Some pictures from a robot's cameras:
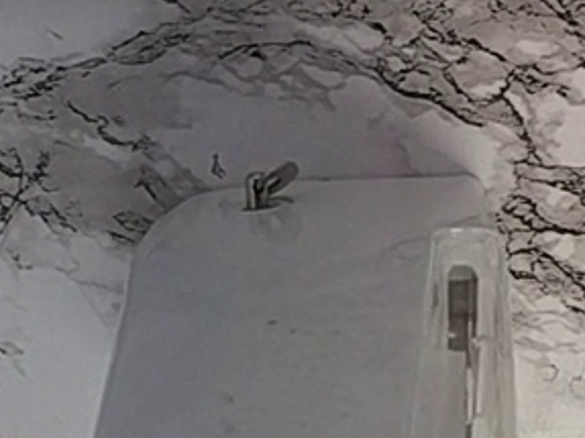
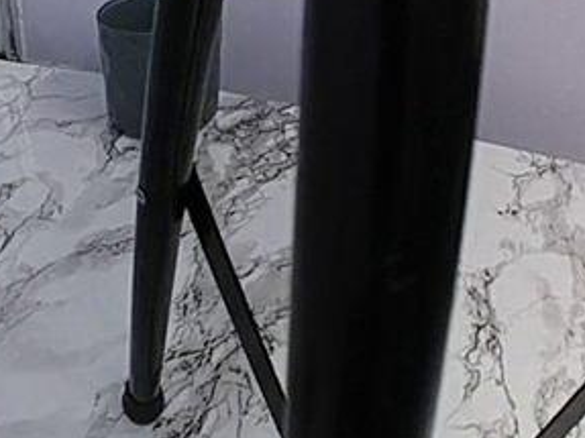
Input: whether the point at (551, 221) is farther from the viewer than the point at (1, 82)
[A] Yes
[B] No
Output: B
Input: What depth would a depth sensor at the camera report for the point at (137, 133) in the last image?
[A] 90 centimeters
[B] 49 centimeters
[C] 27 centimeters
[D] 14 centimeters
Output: B
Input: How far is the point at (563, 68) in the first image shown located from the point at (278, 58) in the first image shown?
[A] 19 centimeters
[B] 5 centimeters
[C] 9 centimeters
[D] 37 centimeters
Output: C
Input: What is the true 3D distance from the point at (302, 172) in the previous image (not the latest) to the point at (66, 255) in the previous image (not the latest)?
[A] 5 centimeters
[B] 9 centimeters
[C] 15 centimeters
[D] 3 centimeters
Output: B
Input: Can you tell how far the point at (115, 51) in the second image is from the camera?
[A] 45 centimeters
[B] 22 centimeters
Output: A
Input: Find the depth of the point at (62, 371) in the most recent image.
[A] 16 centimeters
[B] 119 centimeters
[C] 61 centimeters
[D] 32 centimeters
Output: D
